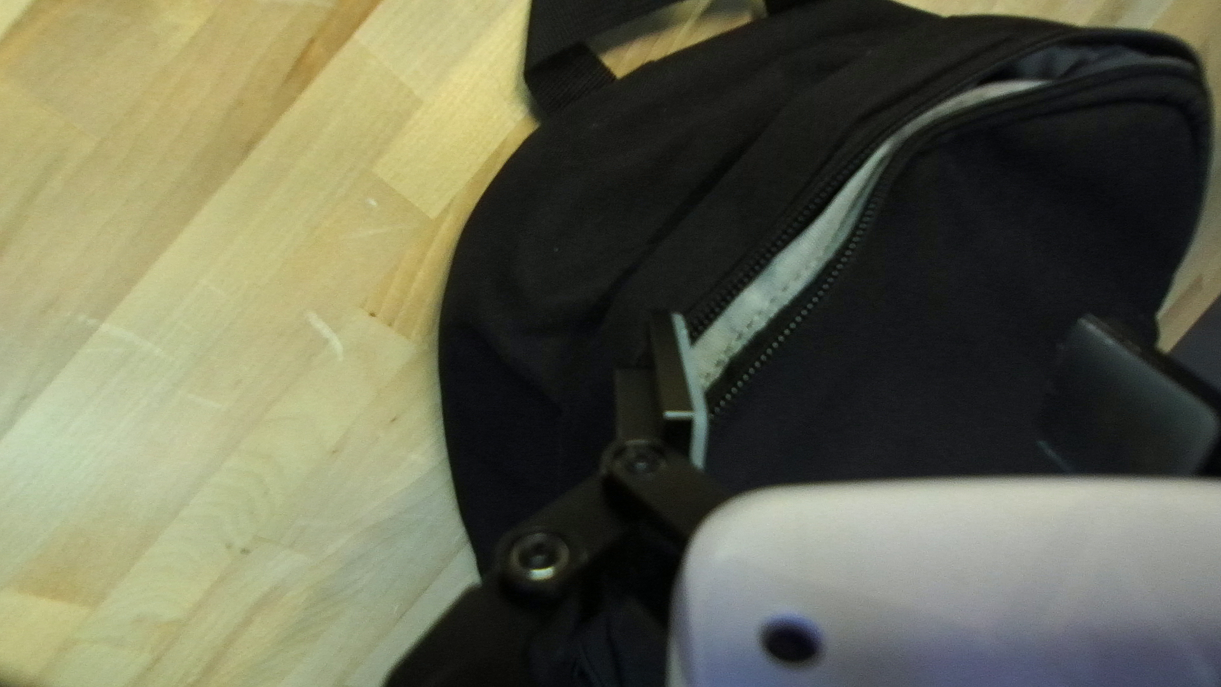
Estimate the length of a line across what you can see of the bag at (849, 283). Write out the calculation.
Actual size ≈ 27.5 cm
Opposite edges: (448, 283), (1169, 283)
Apparent size = 1169 - 448 = 721 px
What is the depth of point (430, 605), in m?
0.310
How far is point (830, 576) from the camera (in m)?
0.070
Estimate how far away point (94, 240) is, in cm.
18.8
